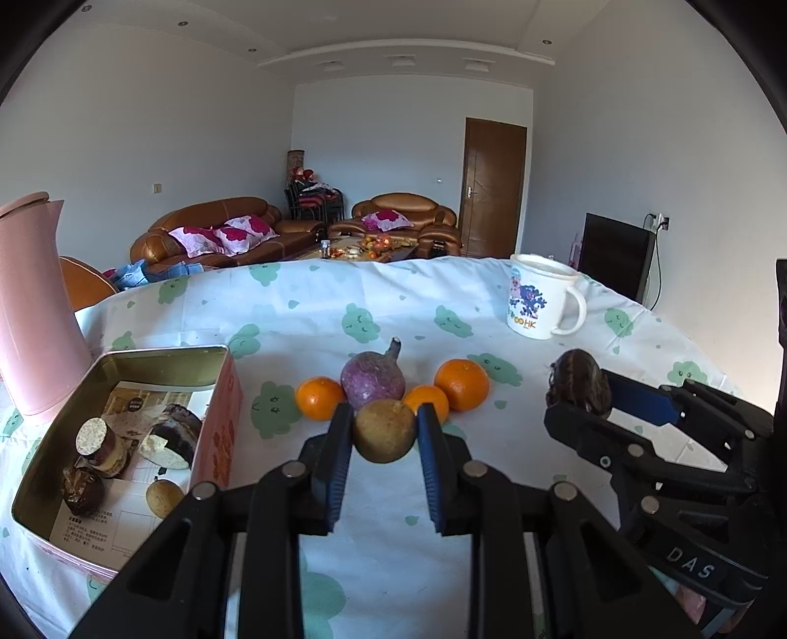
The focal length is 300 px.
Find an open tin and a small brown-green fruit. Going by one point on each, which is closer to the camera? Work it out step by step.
Open tin: pixel (224, 389), depth ≈ 19.4 cm
Small brown-green fruit: pixel (385, 430), depth ≈ 10.4 cm
Depths: 10.4 < 19.4
Closer to the camera: small brown-green fruit
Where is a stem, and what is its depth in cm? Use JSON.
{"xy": [394, 350], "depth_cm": 23.0}
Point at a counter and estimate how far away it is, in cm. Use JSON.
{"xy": [374, 551], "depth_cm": 13.5}
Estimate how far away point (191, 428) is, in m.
0.164
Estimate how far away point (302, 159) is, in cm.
386.0
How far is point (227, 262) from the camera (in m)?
1.963
